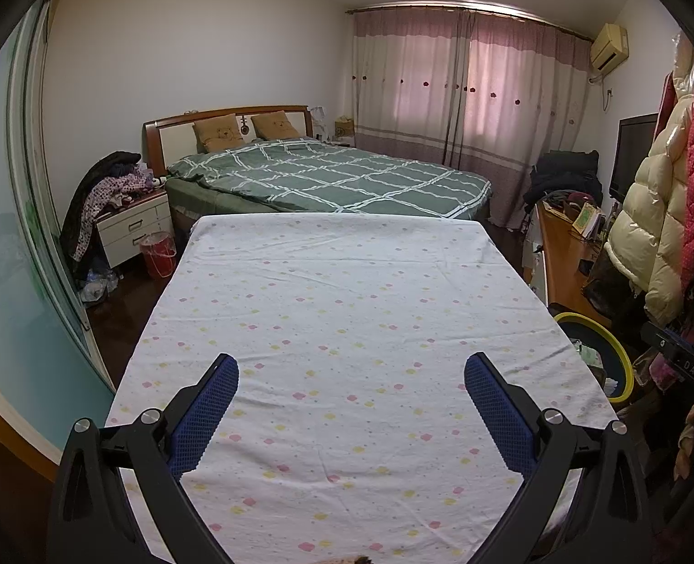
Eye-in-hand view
The spot at 495,139 and the spot at 464,194: which one is nearer to the camera? Tell me briefly.
It's the spot at 464,194.
Quick one: depth of the spot at 526,74? Answer in m. Tell me briefly.
Close to 1.8 m.
Does the spot at 161,161 lie beyond 0.9 m of the camera? (Y/N)
Y
How far away from the viewer does the spot at 175,123 sit? Answer in m. Tell me briefly.
The depth is 1.7 m.
Which of the spot at 401,169 and the spot at 409,113 is at the front, depth-wise? Tell me briefly.
That's the spot at 401,169.
